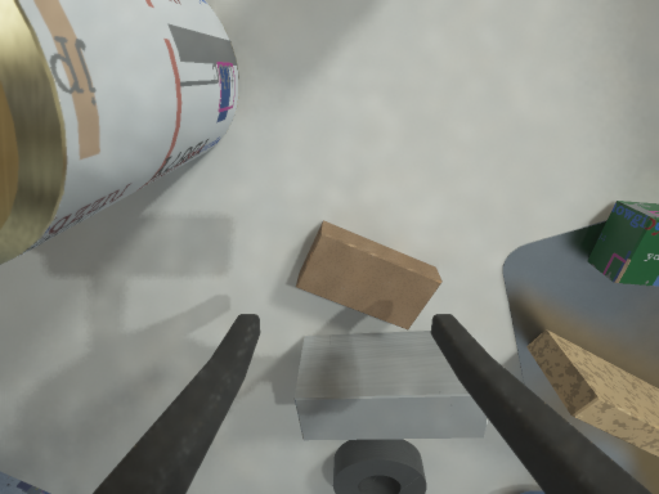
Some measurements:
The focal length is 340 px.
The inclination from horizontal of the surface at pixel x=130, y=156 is 90 deg.
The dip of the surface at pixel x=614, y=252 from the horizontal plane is 90 deg.
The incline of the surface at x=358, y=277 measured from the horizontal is 0 deg.
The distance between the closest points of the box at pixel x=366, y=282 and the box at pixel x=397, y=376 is 14 mm.
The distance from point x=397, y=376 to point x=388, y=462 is 103 mm.
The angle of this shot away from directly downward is 27 deg.
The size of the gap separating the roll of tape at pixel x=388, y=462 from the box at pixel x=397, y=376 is 65 mm.
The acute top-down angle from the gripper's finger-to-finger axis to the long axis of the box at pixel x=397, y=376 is 7 deg.
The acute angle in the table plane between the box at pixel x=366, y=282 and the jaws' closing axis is 22 deg.
